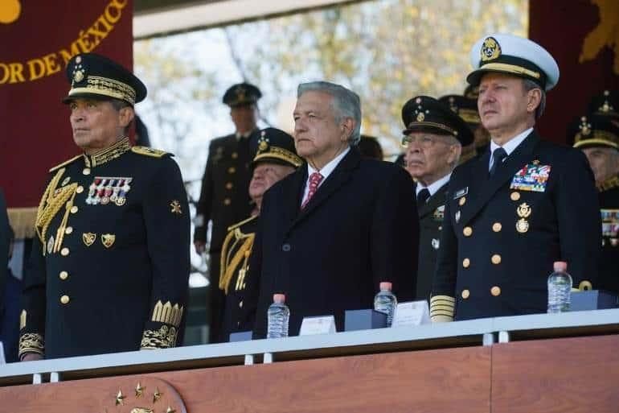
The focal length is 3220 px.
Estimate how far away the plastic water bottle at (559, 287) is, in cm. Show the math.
Edge pixels: (559, 261), (559, 312)
Real size: about 15.9 cm
Size in pixels = 312 - 261 = 51 px
Depth = focal length * real size / size in pixels = 3220 * 15.9 / 51 = 1003.9 cm
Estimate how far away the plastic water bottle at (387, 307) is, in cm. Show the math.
Edge pixels: (382, 282), (390, 326)
Real size: about 15.6 cm
Size in pixels = sqrt((390 - 382)^2 + (326 - 282)^2) = 45 px
Depth = focal length * real size / size in pixels = 3220 * 15.6 / 45 = 1116.3 cm
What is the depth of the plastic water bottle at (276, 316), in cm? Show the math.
Edge pixels: (278, 294), (277, 338)
Real size: about 15.3 cm
Size in pixels = sqrt((278 - 277)^2 + (338 - 294)^2) = 44 px
Depth = focal length * real size / size in pixels = 3220 * 15.3 / 44 = 1119.7 cm
